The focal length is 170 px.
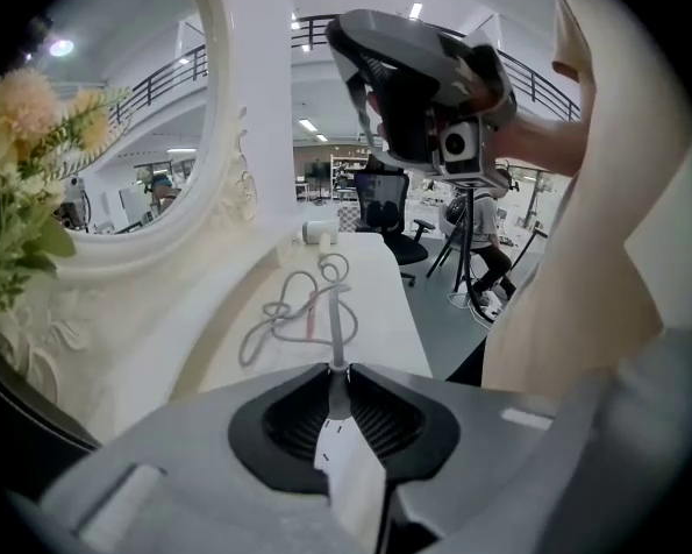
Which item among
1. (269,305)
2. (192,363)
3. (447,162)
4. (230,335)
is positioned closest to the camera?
(447,162)

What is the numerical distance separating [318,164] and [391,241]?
4.119m

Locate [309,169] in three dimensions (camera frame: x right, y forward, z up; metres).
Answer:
(-0.979, 4.353, 2.986)

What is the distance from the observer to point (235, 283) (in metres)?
0.244

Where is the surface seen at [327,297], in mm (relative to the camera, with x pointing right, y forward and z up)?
(-38, 358, -42)

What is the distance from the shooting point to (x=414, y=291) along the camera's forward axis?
1.763 m

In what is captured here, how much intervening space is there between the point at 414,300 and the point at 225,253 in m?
1.628

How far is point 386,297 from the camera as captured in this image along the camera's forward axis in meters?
0.371

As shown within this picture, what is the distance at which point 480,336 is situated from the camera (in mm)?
1256

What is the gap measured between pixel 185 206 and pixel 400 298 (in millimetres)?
463

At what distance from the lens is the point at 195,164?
0.867ft

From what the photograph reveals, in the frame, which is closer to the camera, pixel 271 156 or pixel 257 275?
pixel 257 275

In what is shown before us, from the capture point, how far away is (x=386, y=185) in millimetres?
1480

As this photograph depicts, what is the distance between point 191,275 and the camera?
9.93 inches

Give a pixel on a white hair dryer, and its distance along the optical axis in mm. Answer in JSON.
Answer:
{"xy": [315, 229], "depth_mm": 564}

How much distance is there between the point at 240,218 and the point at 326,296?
12.55 inches

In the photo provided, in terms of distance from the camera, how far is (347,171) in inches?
170.19
